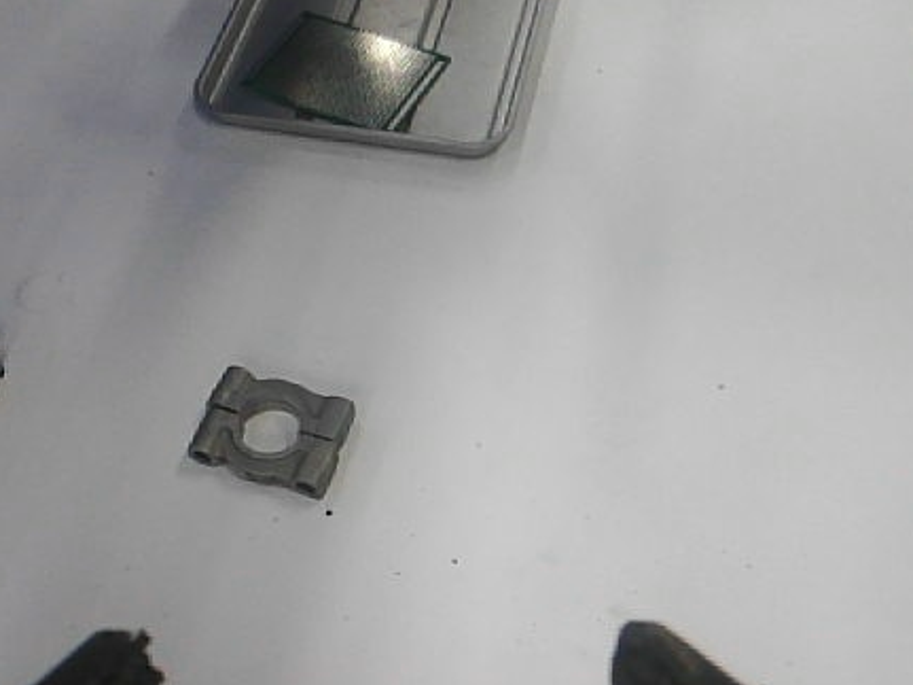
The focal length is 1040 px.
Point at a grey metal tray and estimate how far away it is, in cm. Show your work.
Location: (431, 73)
Endpoints: (202, 75), (532, 75)
Size in the image = 532 - 202 = 330 px
Physical size ~ 15.2 cm
Depth = focal length * physical size / size in the image = 1040 * 15.2 / 330 = 47.9 cm
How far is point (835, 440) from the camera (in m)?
0.374
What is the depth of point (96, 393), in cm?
40.2
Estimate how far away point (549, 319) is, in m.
0.409
